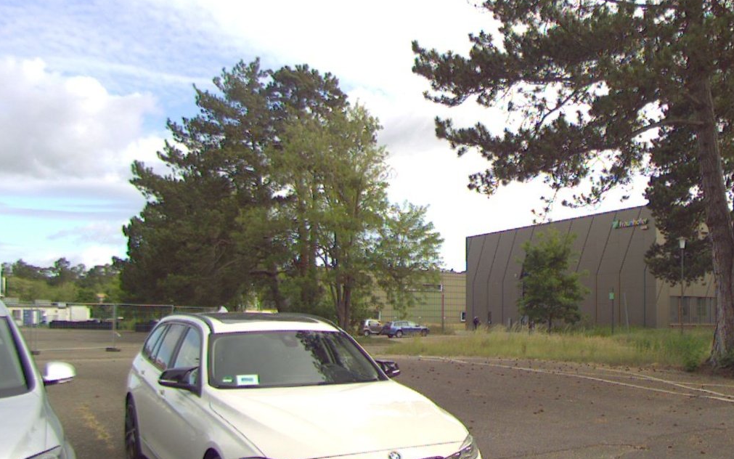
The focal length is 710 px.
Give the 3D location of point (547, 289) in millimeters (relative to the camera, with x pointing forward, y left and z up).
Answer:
(44430, -11489, -3635)

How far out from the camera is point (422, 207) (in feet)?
141

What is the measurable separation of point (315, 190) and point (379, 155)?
4779 mm

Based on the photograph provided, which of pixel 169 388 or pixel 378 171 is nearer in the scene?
pixel 169 388

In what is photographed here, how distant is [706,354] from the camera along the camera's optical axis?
1612 centimetres

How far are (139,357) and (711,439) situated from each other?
6.26 meters

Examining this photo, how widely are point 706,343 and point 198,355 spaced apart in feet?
47.3

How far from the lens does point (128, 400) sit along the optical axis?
6.62 m

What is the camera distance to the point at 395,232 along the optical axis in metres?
43.9

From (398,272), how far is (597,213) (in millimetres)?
23376

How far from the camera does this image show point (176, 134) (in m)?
50.6

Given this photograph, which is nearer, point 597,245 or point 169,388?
point 169,388

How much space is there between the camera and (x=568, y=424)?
28.3 feet

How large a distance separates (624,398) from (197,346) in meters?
7.77

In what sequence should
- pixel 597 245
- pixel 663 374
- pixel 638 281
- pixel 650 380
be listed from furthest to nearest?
pixel 597 245, pixel 638 281, pixel 663 374, pixel 650 380

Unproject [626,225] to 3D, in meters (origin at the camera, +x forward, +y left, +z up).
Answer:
(55.95, -20.82, 0.42)

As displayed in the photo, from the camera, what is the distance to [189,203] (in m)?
48.4

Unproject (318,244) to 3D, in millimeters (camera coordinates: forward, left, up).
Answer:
(50929, 3342, -1070)

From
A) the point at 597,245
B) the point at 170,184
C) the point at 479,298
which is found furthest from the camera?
the point at 479,298

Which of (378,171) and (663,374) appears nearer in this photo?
(663,374)

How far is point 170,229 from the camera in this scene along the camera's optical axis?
147 feet

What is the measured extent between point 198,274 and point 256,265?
708 cm

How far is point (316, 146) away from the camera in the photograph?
42604 mm
